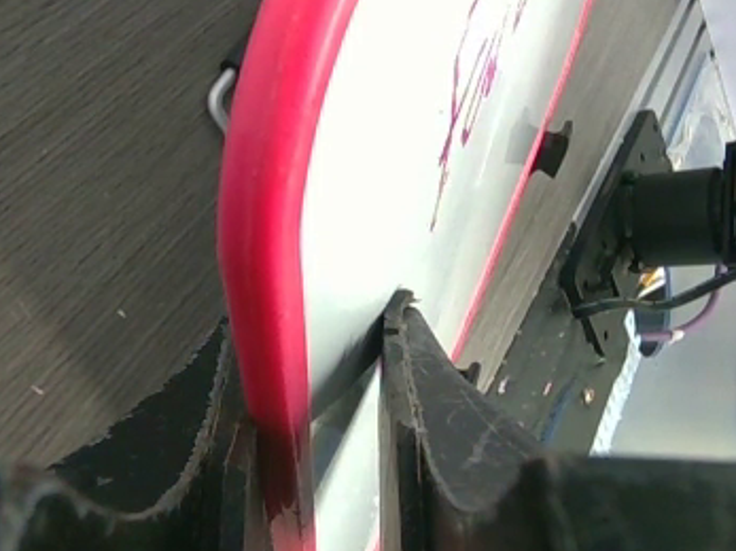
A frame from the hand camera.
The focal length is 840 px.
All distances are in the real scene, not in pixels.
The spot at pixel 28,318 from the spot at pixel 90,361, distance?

0.024 m

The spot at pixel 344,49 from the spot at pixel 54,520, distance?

0.053 m

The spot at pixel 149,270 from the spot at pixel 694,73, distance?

0.628 m

